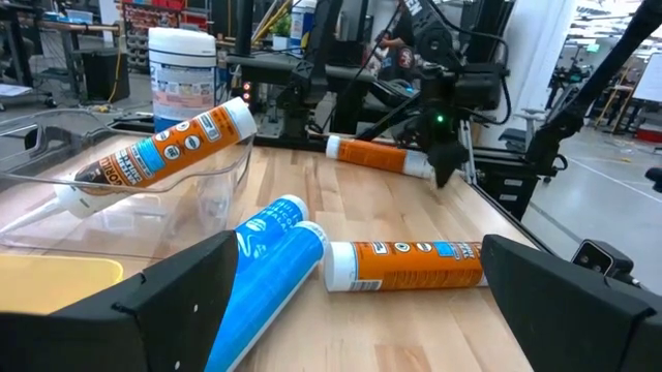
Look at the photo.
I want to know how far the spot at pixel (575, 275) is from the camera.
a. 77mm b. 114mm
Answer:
a. 77mm
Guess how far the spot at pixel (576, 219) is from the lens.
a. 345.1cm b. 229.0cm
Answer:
b. 229.0cm
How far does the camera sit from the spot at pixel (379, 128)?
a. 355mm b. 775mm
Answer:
b. 775mm
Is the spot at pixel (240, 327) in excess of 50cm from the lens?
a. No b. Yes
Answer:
a. No
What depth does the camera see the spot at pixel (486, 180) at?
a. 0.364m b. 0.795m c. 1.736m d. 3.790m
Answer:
b. 0.795m
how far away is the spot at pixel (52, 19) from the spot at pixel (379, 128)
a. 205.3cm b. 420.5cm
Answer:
b. 420.5cm
